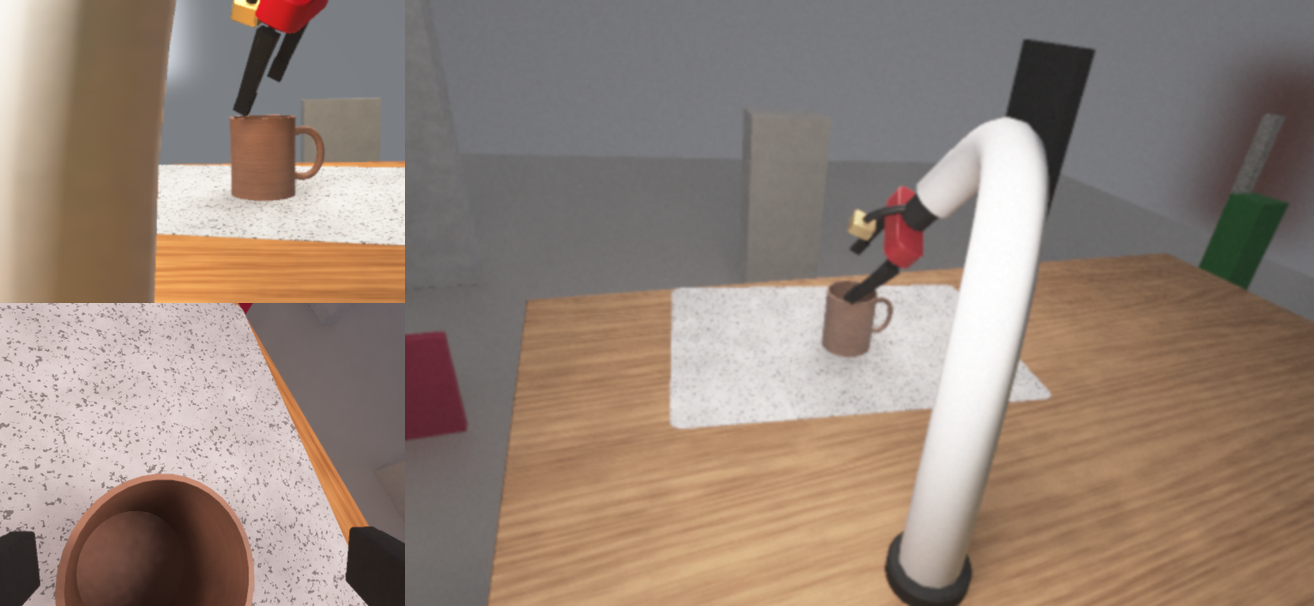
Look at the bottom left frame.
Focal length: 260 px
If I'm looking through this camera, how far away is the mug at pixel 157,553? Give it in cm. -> Roughly 20.4 centimetres.
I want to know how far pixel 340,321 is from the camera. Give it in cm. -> I'd say 223.3 centimetres.
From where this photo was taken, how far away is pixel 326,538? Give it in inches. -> Around 11.0 inches.
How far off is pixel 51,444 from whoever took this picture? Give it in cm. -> The depth is 20.5 centimetres.
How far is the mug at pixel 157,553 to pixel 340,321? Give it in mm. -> Looks like 2683 millimetres.
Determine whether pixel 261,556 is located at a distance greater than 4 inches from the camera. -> Yes
